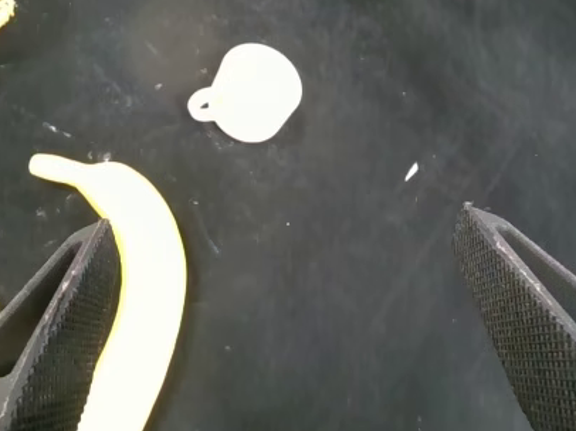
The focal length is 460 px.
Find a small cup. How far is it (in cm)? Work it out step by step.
Location: (251, 97)
Edges: (221, 129), (283, 55)
Span in pixels = √((283 - 221)² + (129 - 55)²) = 97 px
Actual span ≈ 6.4 cm
Distance = focal length × actual span / span in pixels = 460 × 6.4 / 97 = 30.4 cm
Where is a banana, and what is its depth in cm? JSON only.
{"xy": [125, 200], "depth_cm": 25.0}
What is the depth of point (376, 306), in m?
0.312
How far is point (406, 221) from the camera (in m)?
0.345
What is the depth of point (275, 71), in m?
0.302
